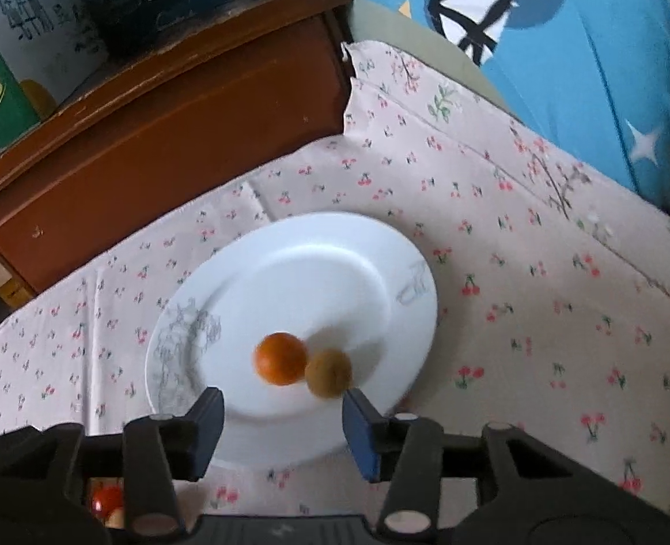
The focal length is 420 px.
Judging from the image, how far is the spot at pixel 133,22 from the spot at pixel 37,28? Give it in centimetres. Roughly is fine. 19 centimetres.
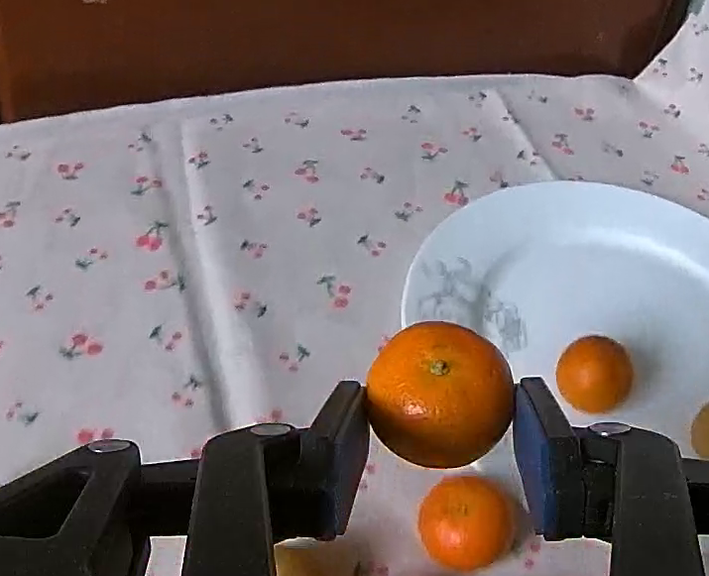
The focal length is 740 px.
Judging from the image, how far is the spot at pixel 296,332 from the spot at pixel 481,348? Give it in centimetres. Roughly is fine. 17 centimetres.
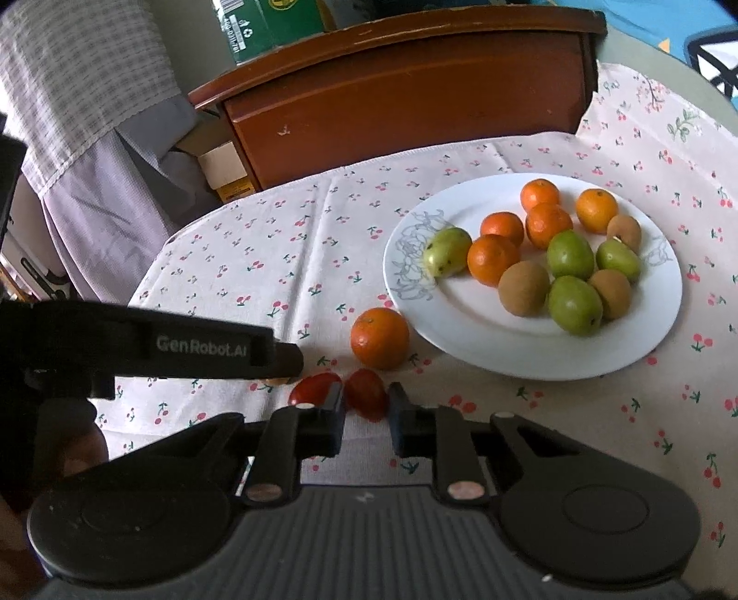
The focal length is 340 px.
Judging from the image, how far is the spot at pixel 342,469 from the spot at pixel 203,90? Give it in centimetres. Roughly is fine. 41 centimetres.
